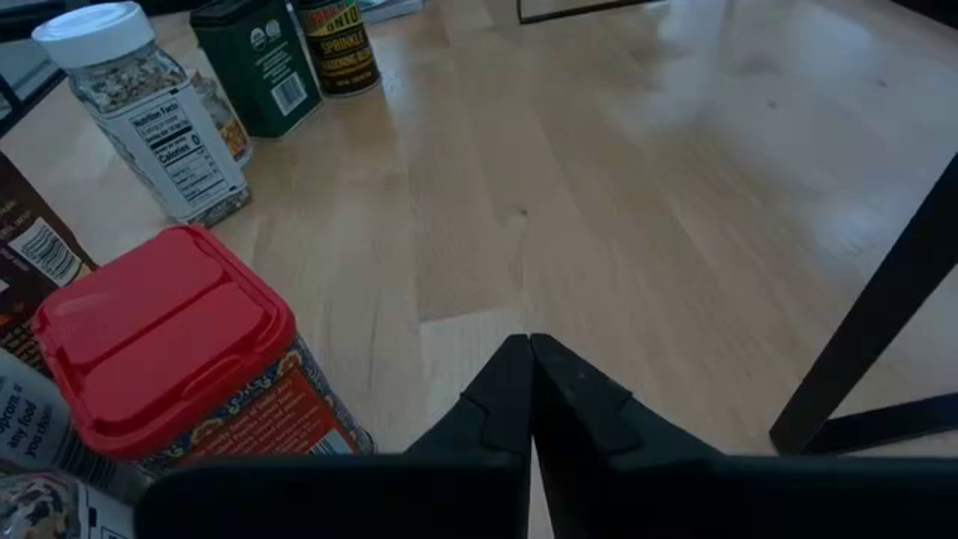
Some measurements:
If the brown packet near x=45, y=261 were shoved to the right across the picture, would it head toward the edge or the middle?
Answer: the middle
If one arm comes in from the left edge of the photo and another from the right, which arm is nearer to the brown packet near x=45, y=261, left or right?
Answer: left
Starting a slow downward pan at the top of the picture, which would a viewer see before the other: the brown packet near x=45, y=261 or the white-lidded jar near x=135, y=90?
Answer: the white-lidded jar
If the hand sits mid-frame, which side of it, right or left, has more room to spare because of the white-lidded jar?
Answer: right
